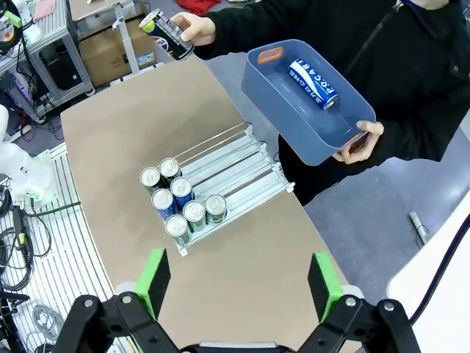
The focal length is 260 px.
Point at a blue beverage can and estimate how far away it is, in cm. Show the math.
Pixel: (181, 187)
Edge pixels: (177, 177), (186, 202)
Apparent span = sqrt((186 - 177)^2 + (202 - 177)^2) = 27 px
Physical span: about 6.4 cm
Depth = focal length * physical span / apparent span = 260 * 6.4 / 27 = 61.6 cm
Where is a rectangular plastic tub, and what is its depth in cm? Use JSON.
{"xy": [307, 137], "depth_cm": 52.0}
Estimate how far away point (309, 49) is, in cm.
57.3
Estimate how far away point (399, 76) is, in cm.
50.0
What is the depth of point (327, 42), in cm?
58.3
